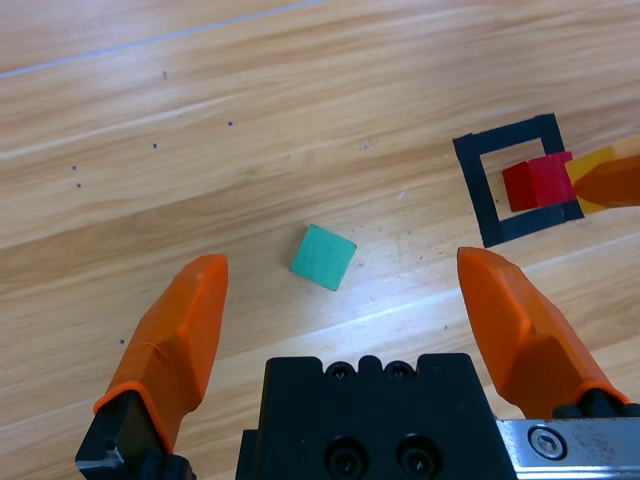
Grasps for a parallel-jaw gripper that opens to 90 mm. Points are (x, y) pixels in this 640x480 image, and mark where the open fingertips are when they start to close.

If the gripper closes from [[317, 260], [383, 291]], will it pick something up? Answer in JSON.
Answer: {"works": false, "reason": "finger_hits_object"}

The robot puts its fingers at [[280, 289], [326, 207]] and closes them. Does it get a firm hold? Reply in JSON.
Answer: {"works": true}

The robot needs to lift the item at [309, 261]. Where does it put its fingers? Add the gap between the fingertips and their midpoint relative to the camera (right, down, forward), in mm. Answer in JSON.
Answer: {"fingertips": [[287, 241], [353, 273]], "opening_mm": 62, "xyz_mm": [1, 12, 332]}

